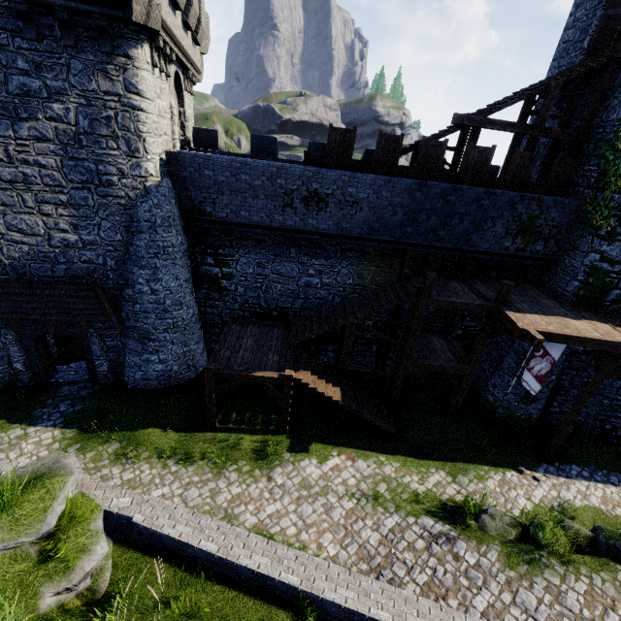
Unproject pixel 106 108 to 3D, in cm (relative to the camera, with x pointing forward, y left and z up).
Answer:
(1038, 682, 676)

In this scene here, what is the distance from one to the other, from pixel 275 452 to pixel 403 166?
13.2 m

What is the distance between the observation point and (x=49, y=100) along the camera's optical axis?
10.0 m

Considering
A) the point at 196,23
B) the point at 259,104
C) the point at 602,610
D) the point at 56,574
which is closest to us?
the point at 56,574

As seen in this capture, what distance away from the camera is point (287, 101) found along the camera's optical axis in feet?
257

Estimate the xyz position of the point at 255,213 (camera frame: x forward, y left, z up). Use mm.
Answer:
(13664, 2413, 4249)

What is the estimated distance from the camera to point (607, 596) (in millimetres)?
7965

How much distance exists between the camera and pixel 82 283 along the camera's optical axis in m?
12.8

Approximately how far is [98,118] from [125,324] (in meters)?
7.95

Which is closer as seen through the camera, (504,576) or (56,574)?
(56,574)

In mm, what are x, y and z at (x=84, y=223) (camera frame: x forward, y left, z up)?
(11891, 8639, 3326)

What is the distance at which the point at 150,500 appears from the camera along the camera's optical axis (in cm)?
597

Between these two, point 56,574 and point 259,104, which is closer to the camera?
point 56,574

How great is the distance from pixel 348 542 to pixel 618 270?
14.5m

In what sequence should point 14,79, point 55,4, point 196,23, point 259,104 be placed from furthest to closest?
point 259,104 > point 196,23 > point 14,79 > point 55,4

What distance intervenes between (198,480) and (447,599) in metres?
8.31

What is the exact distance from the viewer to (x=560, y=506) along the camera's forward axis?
11.4m

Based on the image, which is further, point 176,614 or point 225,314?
point 225,314

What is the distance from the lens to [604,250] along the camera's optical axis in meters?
12.3

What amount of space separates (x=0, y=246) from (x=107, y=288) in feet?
12.3

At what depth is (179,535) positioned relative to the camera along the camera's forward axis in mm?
5504

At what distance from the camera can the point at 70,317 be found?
1258 cm

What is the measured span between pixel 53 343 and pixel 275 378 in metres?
12.8
